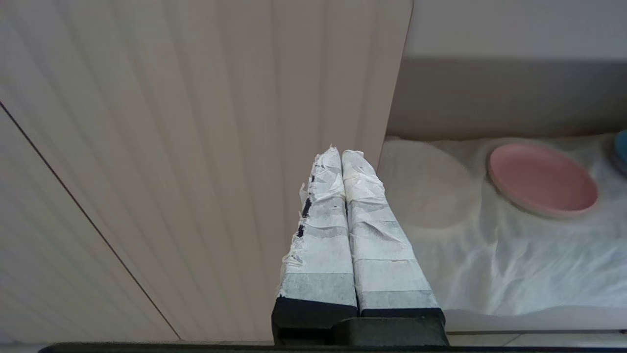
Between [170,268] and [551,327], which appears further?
[551,327]

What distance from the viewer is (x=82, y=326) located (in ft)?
2.462

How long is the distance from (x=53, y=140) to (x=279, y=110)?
0.858ft

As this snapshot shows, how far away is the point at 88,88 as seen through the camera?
0.314 meters

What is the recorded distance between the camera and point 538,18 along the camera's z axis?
284mm

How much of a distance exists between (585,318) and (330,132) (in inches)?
35.04

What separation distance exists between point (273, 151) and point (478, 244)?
1.384ft

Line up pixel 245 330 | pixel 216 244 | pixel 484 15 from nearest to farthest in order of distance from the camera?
pixel 484 15 < pixel 216 244 < pixel 245 330

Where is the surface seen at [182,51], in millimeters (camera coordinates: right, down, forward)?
(-121, -118, 291)

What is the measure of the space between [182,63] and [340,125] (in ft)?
0.553

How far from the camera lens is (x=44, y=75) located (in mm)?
304

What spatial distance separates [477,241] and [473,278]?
94mm

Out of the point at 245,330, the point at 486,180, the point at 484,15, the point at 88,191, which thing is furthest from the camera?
the point at 245,330

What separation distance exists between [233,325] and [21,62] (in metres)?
0.643

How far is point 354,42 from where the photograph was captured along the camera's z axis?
0.288 metres

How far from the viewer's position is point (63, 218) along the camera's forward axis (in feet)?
1.502

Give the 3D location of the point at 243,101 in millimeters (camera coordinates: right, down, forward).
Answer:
(-73, -81, 328)

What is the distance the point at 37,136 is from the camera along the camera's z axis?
35.5cm

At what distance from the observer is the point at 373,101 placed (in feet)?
1.086

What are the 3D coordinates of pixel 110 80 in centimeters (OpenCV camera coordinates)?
(-19.8, -9.8, 31.0)

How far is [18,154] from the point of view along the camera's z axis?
1.222 feet

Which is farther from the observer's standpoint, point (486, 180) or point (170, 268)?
point (486, 180)

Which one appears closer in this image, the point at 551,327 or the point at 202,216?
the point at 202,216
